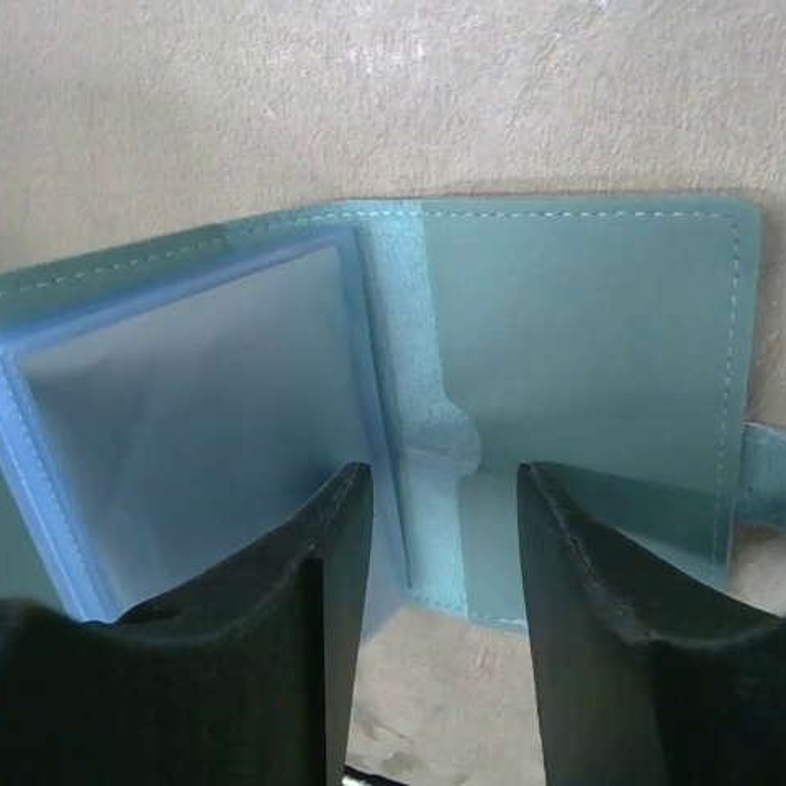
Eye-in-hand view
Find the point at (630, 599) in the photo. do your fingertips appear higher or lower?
Higher
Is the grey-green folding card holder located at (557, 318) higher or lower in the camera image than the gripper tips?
Higher
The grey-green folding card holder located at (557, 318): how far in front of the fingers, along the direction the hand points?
1.3 cm
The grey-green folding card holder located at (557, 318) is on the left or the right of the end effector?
Right
